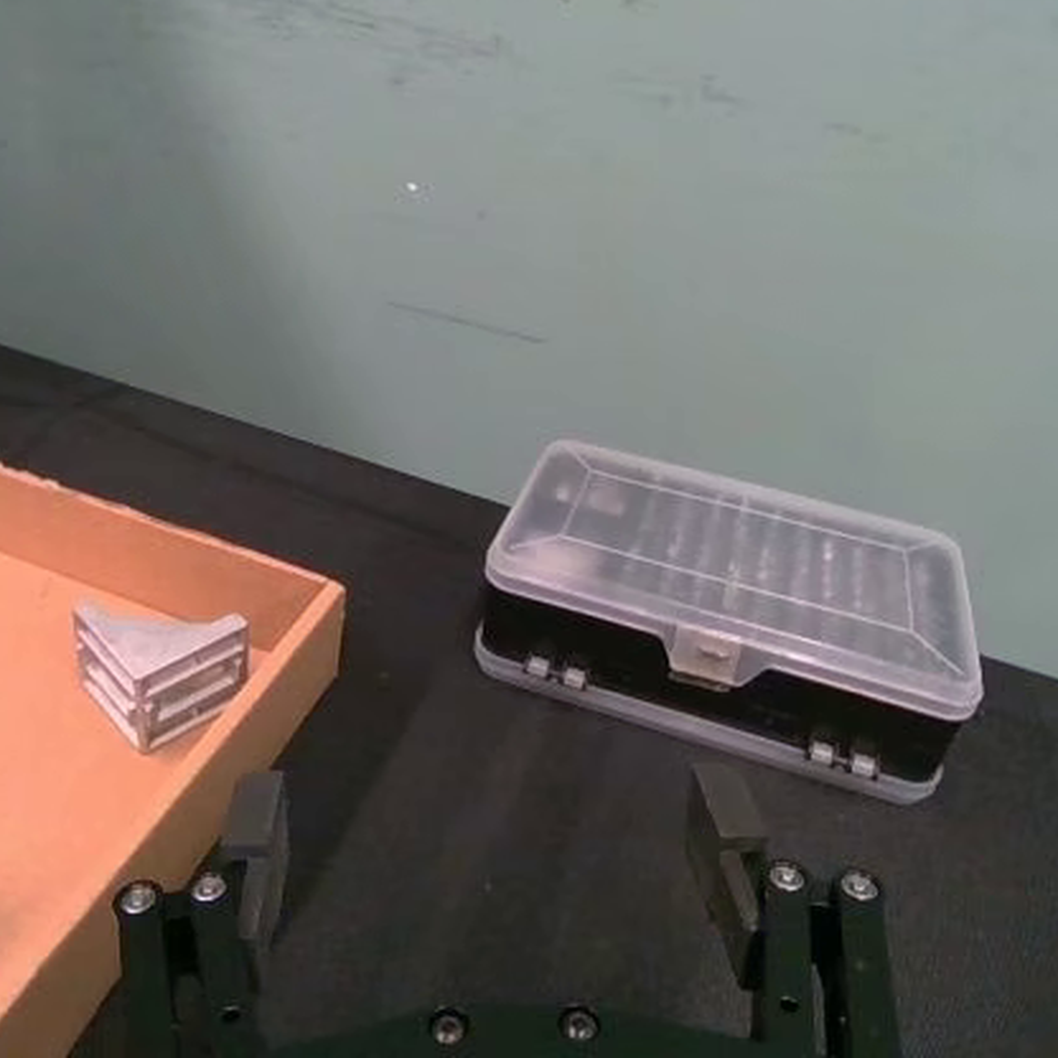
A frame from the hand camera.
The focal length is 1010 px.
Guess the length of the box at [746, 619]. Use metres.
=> Best guess, 0.155m.
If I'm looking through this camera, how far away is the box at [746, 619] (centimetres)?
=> Close to 32.2cm.
